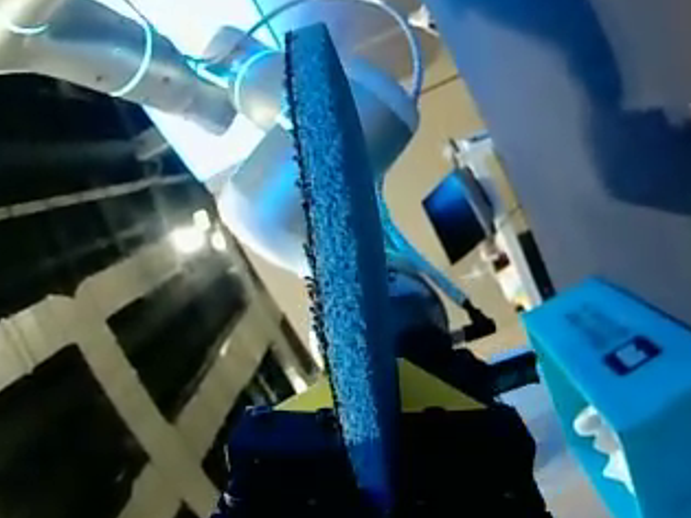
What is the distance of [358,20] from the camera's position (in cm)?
199.1

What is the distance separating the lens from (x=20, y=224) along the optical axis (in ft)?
11.77

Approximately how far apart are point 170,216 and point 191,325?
1.40 m

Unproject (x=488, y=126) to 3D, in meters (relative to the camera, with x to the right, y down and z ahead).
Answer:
(0.296, -0.272, 0.903)

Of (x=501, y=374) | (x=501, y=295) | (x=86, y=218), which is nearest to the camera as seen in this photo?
(x=501, y=374)

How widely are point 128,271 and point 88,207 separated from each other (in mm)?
822

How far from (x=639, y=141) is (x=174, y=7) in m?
1.73

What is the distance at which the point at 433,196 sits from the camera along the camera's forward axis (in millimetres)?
2086

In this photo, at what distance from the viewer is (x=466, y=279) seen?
260.1 cm

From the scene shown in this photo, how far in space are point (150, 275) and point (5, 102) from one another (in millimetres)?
2546

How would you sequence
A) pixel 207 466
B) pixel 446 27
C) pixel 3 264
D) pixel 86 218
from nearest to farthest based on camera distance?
pixel 446 27 < pixel 3 264 < pixel 86 218 < pixel 207 466

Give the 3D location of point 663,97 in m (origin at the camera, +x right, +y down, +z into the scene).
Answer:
(0.248, -0.117, 0.283)

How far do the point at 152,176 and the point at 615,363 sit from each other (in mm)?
5886

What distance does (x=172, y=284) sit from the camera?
5.37 m

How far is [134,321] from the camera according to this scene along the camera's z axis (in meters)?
4.65

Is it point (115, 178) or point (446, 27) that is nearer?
point (446, 27)

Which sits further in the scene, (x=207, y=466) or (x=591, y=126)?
(x=207, y=466)

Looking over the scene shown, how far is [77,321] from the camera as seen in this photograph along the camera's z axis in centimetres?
394.9

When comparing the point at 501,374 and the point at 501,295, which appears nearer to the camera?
the point at 501,374

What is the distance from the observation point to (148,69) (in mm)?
522

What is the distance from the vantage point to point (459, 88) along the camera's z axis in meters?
2.15

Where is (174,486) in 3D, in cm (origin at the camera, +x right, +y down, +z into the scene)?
(-181.9, 245.8, 428.0)

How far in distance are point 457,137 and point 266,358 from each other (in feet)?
16.88
